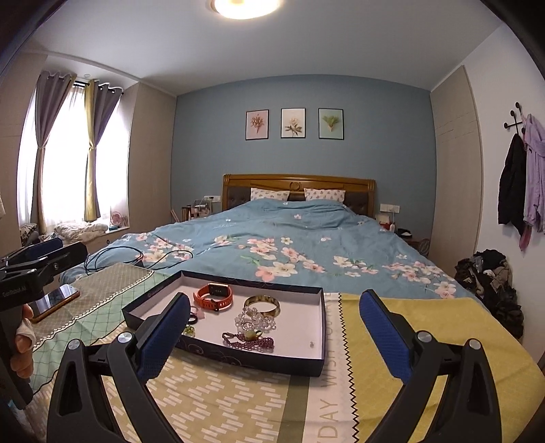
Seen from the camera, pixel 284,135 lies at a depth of 2.30 meters.
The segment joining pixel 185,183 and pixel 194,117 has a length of 0.99 meters.
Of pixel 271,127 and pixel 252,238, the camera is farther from pixel 271,127.
